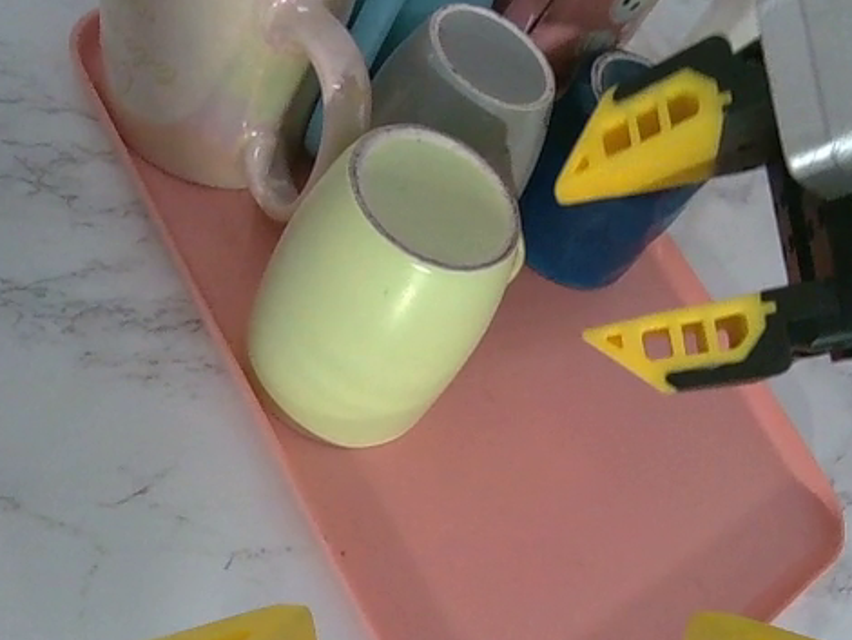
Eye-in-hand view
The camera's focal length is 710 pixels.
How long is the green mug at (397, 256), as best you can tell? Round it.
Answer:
12 cm
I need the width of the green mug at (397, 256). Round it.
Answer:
7 cm
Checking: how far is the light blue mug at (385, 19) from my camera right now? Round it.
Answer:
28 cm
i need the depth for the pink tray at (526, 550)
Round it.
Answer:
30 cm
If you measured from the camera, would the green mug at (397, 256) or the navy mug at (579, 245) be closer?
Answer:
The green mug
